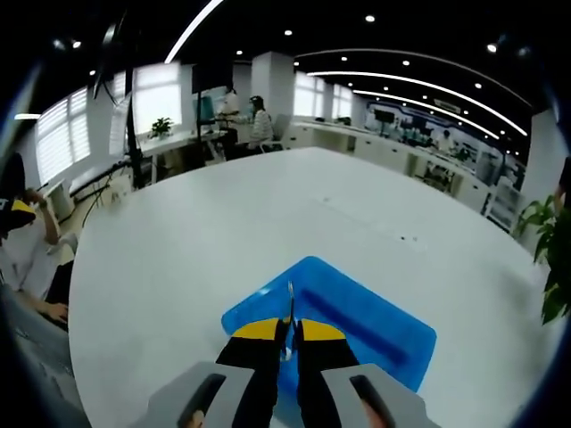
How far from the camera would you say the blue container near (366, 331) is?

About 173 millimeters

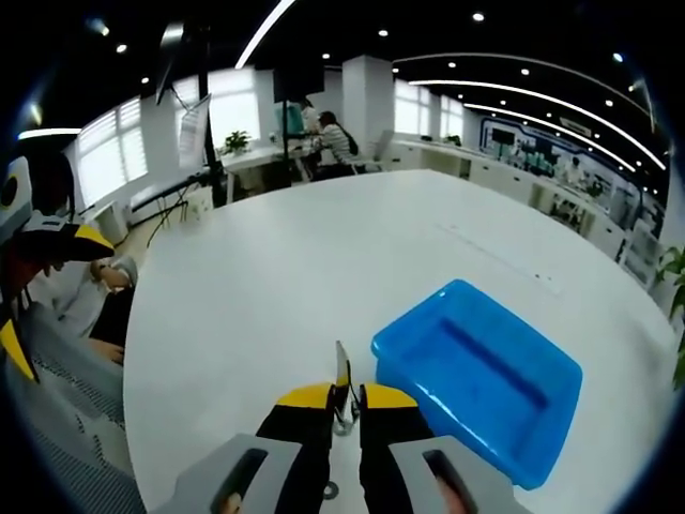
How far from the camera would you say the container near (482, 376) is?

About 168 millimeters

